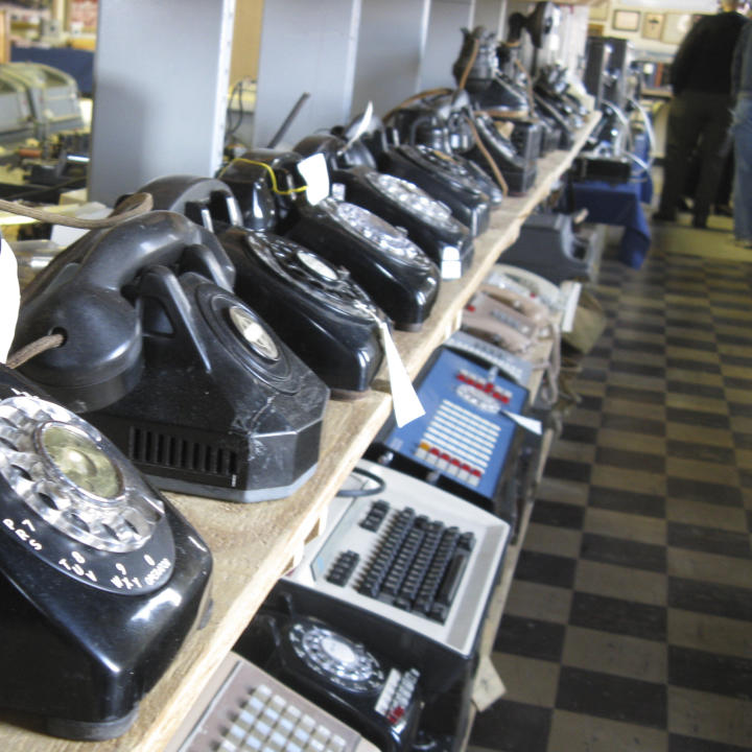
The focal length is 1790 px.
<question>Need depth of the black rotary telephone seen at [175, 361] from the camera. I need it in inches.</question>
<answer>38.6in</answer>
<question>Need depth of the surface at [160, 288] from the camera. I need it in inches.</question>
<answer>38.4in</answer>
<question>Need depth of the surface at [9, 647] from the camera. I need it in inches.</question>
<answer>30.2in</answer>
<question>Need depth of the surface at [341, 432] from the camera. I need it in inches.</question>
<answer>43.7in</answer>
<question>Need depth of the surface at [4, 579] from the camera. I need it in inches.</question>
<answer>30.1in</answer>
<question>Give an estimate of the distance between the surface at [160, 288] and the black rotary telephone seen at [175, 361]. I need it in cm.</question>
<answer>4.1cm</answer>
